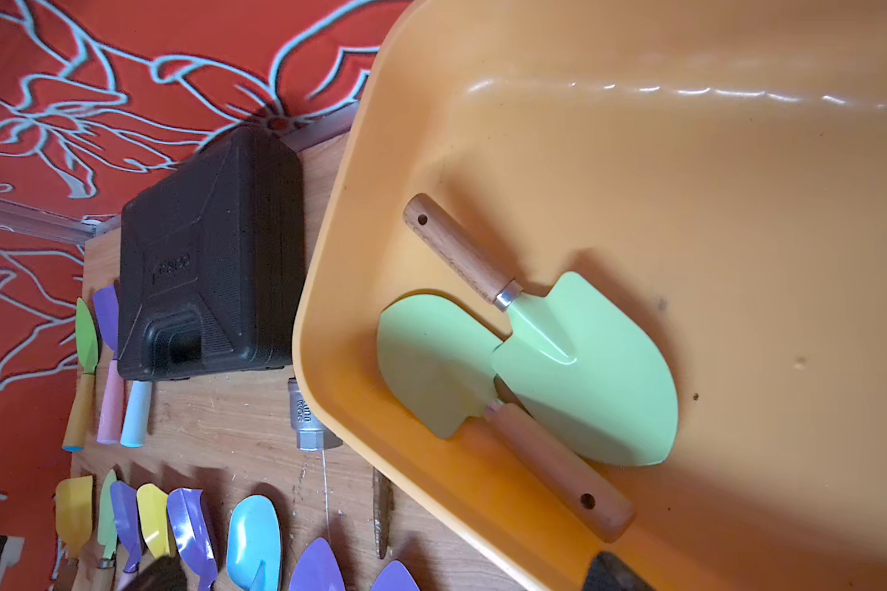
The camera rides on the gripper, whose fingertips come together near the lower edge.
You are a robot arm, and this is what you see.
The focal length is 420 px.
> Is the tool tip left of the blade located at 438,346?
Yes
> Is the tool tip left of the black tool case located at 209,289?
No
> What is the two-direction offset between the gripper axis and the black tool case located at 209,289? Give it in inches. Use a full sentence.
To line the gripper up with the black tool case located at 209,289 in its own frame, it should move 6.0 inches to the left and 1.4 inches down.
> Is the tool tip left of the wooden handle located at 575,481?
Yes
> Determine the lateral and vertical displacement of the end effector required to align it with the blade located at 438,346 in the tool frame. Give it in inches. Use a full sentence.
Aligning the claw with the blade located at 438,346 in the gripper frame takes 1.3 inches to the right and 1.7 inches down.
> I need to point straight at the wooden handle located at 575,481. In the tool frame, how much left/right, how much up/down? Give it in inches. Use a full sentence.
Aligning the claw with the wooden handle located at 575,481 in the gripper frame takes 3.7 inches to the right and 2.6 inches down.
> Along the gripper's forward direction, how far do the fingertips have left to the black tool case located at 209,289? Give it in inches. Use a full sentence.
The approach depth from the fingertips to the black tool case located at 209,289 is about 10.7 inches.
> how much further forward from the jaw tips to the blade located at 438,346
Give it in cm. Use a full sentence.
In the pointing direction, the distance still to close between the jaws and the blade located at 438,346 is 19.2 centimetres.
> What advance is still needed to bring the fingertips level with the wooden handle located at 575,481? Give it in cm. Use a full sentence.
The along-axis distance from the fingertips to the wooden handle located at 575,481 works out to 9.6 centimetres.
